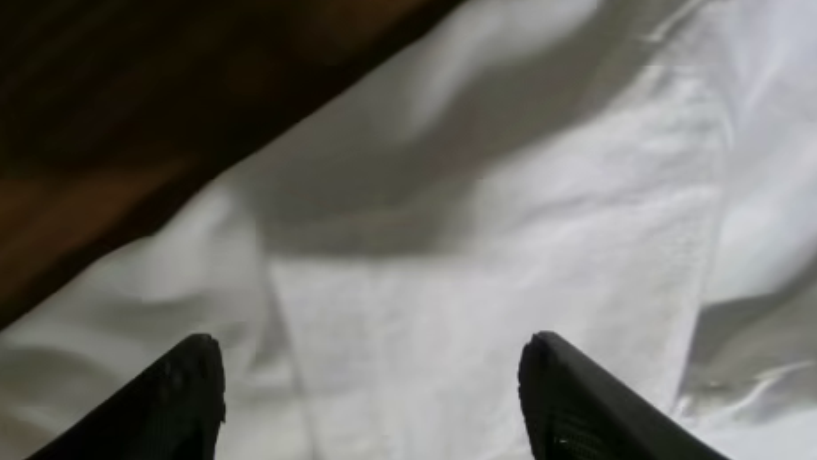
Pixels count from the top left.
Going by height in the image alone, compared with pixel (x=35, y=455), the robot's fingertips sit higher.
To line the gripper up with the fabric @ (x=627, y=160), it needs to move 6.0 cm right.
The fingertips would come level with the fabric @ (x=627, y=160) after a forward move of 5.0 cm.
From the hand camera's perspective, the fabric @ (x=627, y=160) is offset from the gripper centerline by 1.3 cm up.
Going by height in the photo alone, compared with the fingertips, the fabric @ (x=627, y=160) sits higher.
